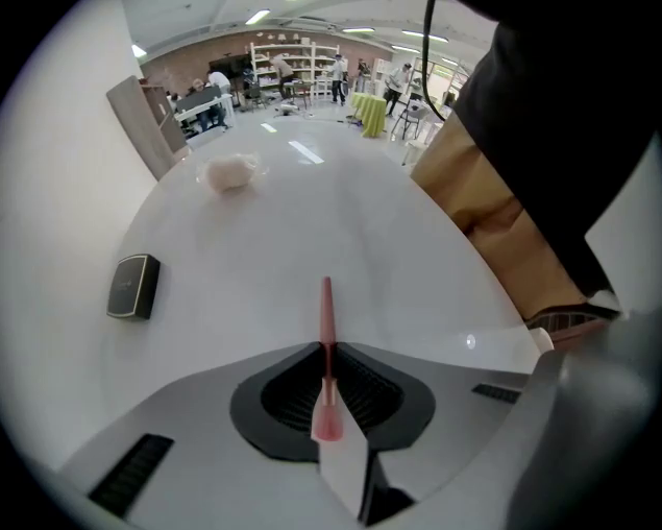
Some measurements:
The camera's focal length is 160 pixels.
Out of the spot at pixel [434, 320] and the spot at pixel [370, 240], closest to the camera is the spot at pixel [434, 320].
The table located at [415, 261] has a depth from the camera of 14 centimeters.
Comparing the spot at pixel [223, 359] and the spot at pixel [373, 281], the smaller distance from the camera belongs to the spot at pixel [223, 359].
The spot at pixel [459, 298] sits 13 centimeters from the camera.
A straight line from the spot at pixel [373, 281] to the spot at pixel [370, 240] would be 4 centimeters long.
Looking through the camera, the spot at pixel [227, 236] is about 13 centimeters away.
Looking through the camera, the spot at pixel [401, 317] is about 11 centimeters away.
